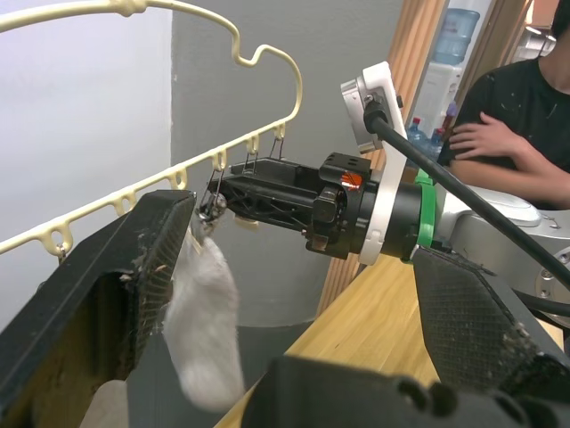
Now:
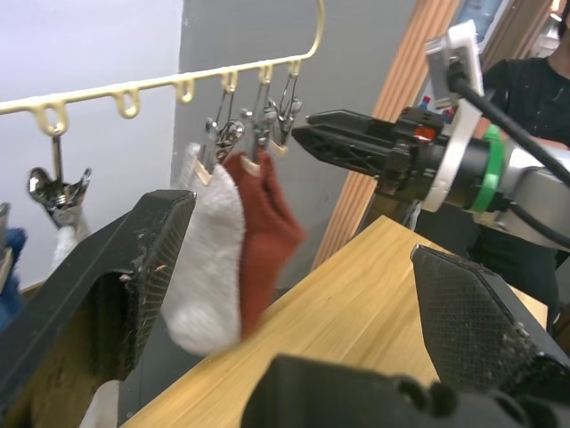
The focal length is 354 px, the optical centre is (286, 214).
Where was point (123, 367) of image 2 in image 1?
on the gripper
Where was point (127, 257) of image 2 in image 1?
on the gripper
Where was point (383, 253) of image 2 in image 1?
[387, 291]
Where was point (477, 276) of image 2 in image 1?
on the gripper
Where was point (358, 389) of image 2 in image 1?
on the gripper
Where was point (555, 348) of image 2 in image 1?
on the gripper
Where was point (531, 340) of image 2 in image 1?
on the gripper
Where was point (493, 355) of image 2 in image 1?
on the gripper
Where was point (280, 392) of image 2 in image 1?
on the gripper
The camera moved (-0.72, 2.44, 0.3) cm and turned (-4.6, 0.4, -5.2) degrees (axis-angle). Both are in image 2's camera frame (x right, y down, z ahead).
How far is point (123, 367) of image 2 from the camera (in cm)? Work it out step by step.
In image 1: it moves with the camera, so can't triangulate
Estimated depth ≈ 7.2 cm
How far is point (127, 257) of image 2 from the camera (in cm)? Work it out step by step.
In image 1: it moves with the camera, so can't triangulate
Estimated depth ≈ 6.5 cm
